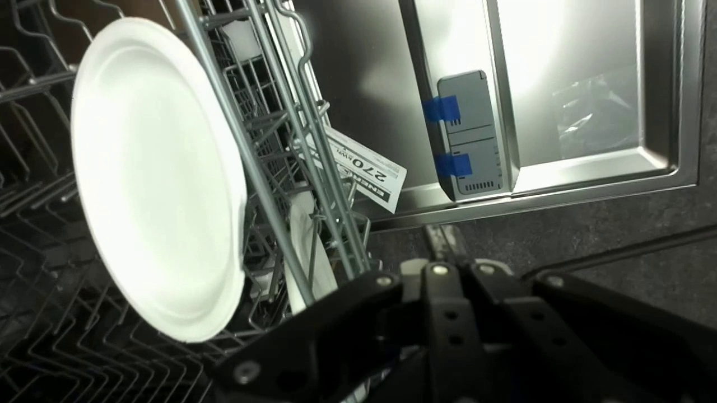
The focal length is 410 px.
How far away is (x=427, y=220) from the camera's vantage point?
770mm

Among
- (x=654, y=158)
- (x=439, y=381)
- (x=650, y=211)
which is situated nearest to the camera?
(x=439, y=381)

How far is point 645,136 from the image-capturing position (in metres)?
0.644

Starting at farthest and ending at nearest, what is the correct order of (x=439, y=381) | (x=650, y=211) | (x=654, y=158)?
(x=650, y=211)
(x=654, y=158)
(x=439, y=381)

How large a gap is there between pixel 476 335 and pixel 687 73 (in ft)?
2.259

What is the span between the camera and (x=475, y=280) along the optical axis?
4.86 inches

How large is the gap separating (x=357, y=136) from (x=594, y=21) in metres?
0.401

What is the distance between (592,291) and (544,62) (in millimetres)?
609

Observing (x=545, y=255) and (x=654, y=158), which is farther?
(x=545, y=255)

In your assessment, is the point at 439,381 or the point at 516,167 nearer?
the point at 439,381

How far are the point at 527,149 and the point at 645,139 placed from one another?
171 millimetres

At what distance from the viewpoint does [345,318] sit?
0.103m

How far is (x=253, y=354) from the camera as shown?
91 millimetres

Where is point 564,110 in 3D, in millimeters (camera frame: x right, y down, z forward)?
(326, -147, 657)

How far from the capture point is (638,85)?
62.0cm

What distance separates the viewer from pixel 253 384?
3.27 inches

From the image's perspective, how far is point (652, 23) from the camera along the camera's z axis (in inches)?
22.62

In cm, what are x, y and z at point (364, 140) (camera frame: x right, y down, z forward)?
(0.8, -11.3, 74.8)

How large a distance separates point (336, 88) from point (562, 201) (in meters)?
0.433

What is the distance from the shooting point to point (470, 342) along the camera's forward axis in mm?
88

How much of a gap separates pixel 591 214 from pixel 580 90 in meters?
0.393

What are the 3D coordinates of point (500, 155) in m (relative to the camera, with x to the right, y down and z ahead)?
(0.231, -0.077, 0.676)
